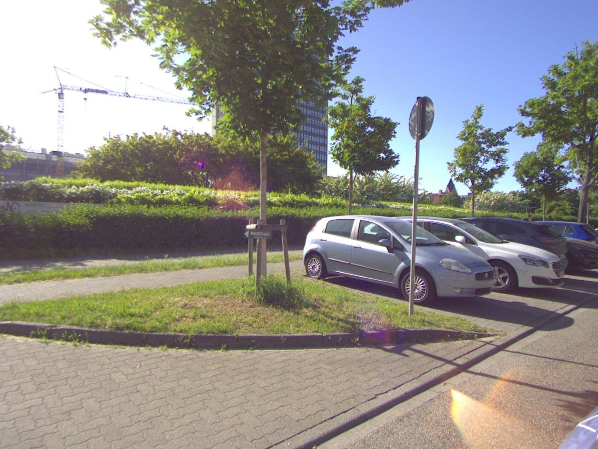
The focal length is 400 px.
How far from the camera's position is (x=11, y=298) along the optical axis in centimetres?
533

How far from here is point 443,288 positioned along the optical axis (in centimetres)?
703

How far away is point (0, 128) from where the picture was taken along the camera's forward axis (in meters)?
16.6

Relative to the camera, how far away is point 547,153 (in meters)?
27.0

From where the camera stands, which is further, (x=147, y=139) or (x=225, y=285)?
(x=147, y=139)

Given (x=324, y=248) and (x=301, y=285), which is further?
(x=324, y=248)

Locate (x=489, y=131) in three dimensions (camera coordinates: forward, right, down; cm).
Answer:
(2107, 959, -453)

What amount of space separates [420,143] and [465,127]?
54.9 feet

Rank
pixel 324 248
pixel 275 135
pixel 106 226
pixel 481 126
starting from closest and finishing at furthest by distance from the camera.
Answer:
pixel 275 135
pixel 324 248
pixel 106 226
pixel 481 126

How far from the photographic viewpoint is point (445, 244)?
306 inches

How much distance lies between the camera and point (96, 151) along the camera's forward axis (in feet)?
94.5

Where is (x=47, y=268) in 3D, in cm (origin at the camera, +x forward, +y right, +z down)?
(781, -512, 86)

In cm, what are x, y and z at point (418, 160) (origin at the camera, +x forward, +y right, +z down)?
(585, 169, -88)

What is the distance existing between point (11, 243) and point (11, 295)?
5457mm

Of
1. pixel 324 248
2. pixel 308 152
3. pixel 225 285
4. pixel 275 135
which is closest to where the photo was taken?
pixel 275 135

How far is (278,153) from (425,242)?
82.7 ft

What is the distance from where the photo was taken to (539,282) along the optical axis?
8526 mm

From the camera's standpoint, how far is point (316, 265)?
9050mm

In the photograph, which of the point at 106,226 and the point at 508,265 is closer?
the point at 508,265

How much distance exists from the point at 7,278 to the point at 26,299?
7.04 ft

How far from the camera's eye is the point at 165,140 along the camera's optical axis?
30.1 metres

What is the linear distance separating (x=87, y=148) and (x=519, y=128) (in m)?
28.4

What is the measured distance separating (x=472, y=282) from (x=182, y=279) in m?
5.29
